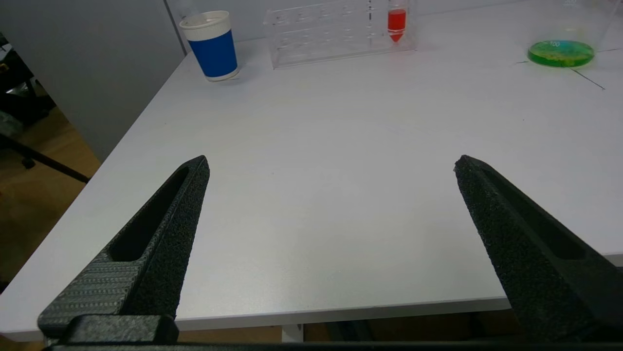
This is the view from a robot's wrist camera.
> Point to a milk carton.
Not in frame.
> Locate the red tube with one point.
(396, 22)
